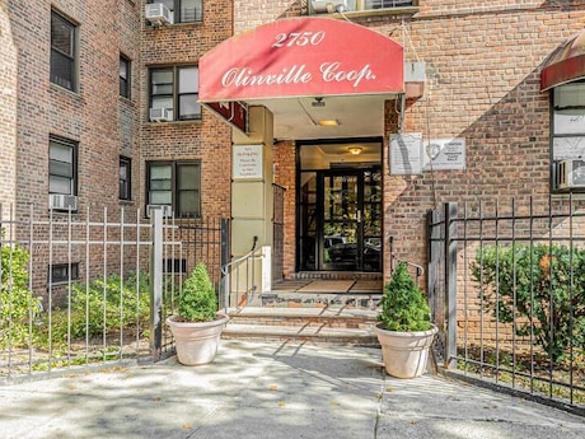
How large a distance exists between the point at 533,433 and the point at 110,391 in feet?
13.0

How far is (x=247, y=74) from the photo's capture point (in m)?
7.68

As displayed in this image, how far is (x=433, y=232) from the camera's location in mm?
8111

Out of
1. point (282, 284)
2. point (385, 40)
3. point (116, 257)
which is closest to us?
point (385, 40)

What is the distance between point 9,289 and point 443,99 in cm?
705

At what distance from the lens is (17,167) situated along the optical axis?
10016 millimetres

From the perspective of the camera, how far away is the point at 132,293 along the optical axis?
8.78m

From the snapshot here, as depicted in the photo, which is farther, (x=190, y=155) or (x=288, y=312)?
(x=190, y=155)

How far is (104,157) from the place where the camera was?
42.5ft

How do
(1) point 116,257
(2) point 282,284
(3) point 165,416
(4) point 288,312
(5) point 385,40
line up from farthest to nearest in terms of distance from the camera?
(1) point 116,257 → (2) point 282,284 → (4) point 288,312 → (5) point 385,40 → (3) point 165,416

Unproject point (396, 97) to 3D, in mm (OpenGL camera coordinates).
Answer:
(1678, 1991, -9009)

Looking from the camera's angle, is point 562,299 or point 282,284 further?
point 282,284

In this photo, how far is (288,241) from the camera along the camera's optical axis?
1267 centimetres

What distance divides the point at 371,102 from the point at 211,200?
597 centimetres

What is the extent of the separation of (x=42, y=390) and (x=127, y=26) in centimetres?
1102

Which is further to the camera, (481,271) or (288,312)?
(288,312)

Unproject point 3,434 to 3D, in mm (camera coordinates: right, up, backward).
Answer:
(-2378, -1765, -4462)

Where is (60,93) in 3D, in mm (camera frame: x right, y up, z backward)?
(-4918, 2665, -11273)

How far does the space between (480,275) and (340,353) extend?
2077 millimetres

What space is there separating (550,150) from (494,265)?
8.96 feet

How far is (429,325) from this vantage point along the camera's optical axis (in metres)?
6.28

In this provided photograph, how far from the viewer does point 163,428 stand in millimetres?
4671

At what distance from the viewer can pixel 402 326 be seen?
6.18 metres
